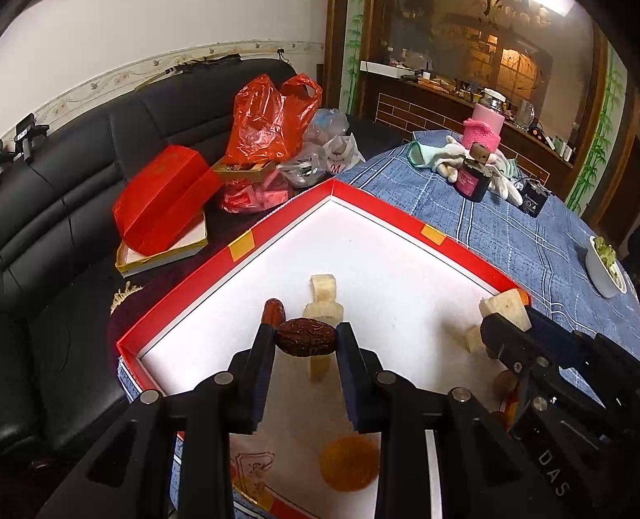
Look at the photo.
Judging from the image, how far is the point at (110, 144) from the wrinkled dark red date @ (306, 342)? 931 millimetres
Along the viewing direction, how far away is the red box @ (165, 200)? 560 millimetres
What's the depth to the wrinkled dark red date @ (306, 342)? 109 millimetres
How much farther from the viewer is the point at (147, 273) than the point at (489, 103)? 254 millimetres
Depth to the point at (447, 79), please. 959 millimetres
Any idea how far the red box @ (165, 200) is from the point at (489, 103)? 783 millimetres
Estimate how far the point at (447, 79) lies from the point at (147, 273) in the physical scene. 1575 millimetres
